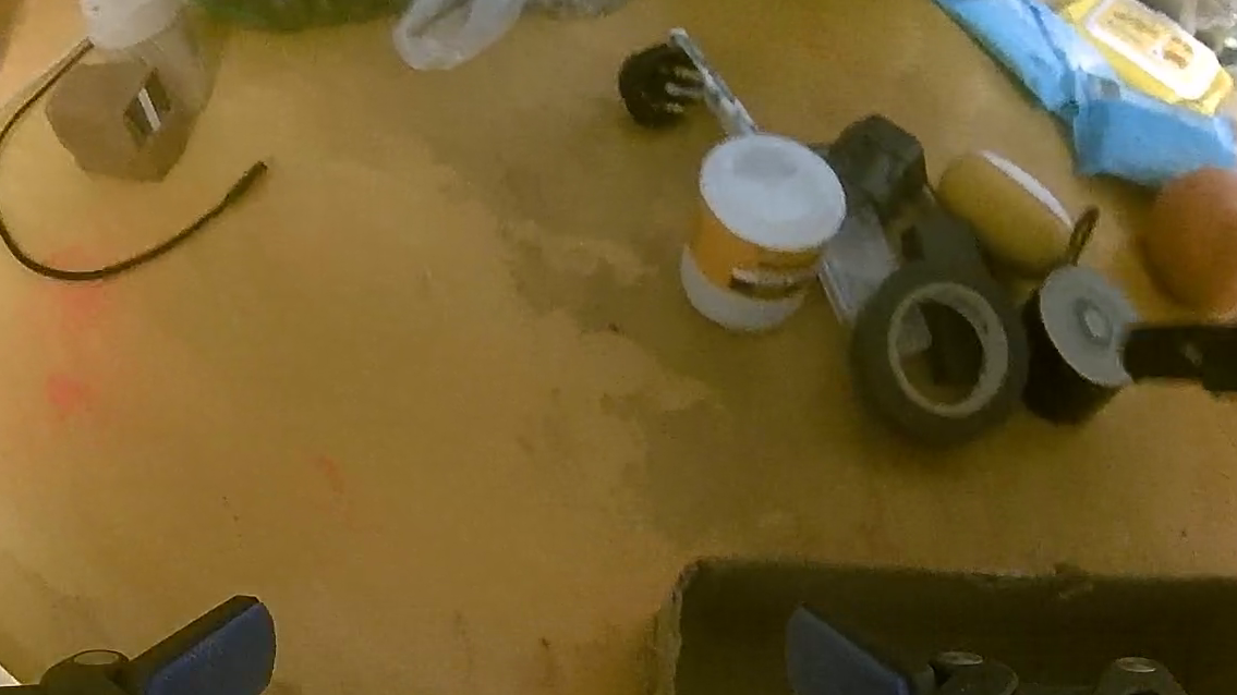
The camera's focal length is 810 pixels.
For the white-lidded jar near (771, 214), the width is 46 mm.
